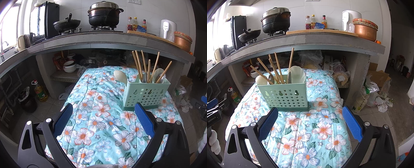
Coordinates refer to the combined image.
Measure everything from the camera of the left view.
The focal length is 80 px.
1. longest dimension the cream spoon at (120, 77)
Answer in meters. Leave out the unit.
0.062
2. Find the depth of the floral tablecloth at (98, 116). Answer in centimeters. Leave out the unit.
28.6
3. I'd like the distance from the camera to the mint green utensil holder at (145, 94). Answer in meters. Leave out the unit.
0.269
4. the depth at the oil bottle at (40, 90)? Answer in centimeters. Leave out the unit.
84.3
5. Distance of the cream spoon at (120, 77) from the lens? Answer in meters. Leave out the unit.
0.286
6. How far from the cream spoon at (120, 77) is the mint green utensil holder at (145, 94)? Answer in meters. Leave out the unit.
0.115
